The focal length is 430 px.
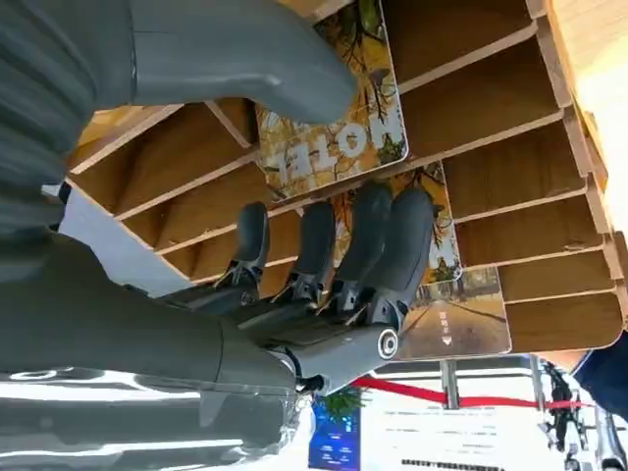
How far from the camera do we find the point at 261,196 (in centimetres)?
17.8

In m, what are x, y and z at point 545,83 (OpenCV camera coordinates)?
(0.064, -0.042, 0.112)

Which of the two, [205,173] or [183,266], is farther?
[183,266]

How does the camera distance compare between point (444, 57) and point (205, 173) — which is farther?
point (205, 173)

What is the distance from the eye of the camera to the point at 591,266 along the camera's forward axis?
151 mm

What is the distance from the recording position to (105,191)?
20.4 centimetres

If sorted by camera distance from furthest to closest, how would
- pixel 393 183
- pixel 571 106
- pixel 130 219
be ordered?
pixel 130 219
pixel 393 183
pixel 571 106

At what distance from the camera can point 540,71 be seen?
114 mm

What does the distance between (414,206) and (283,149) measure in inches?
1.79

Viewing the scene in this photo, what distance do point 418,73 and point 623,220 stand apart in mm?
347

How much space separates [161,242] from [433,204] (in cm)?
13.6

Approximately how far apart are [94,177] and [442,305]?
16.6 centimetres

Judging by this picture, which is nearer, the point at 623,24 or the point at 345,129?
the point at 345,129

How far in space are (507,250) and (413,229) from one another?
0.043 meters

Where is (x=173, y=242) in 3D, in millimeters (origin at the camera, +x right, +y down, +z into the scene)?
(-66, 4, 208)

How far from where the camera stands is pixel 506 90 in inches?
4.66

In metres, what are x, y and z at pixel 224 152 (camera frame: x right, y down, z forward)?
(-0.034, -0.031, 0.164)

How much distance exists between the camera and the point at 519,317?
0.604ft

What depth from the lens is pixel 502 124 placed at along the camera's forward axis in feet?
0.381

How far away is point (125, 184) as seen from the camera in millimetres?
206

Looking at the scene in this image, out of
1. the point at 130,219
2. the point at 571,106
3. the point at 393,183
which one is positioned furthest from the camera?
the point at 130,219

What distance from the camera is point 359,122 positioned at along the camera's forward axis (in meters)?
0.116

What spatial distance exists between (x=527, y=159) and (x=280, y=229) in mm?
113
